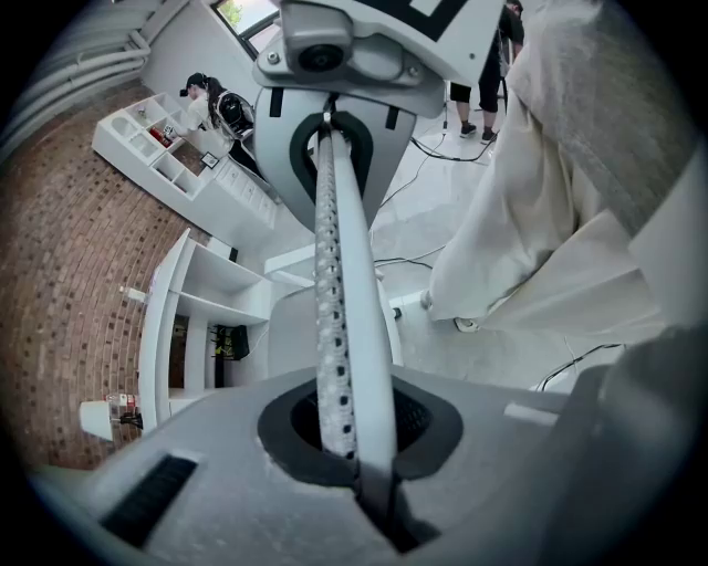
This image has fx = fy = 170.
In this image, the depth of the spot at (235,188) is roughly 118.3 centimeters.
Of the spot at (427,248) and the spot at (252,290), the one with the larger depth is the spot at (252,290).
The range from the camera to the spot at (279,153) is 7.6 centimeters.
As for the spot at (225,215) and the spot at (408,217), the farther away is the spot at (225,215).
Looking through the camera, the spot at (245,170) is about 132.9 centimeters away.
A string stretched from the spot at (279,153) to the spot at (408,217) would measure 111.7 centimeters.
